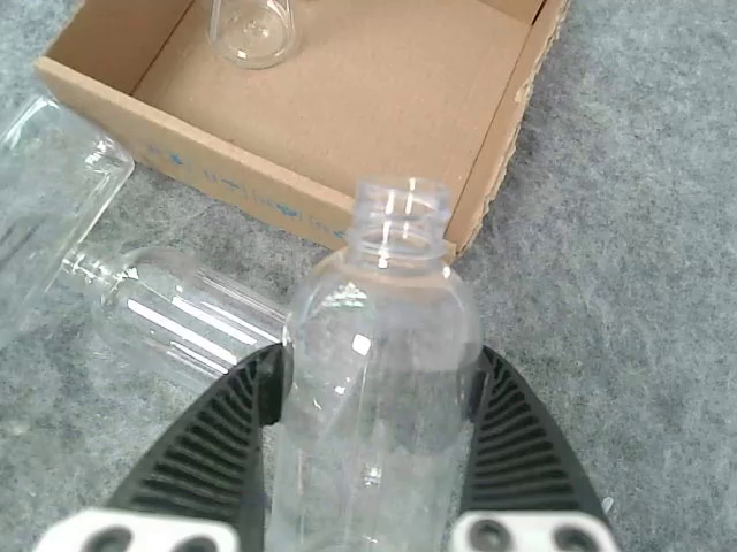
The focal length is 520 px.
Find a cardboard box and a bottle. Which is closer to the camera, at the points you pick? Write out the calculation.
Cardboard box: pixel (395, 86), depth ~ 25.3 cm
Bottle: pixel (382, 334), depth ~ 13.1 cm
Comparison: 13.1 < 25.3
Closer: bottle
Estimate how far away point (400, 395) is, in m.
0.132
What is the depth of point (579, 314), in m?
0.243
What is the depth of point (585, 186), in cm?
26.6
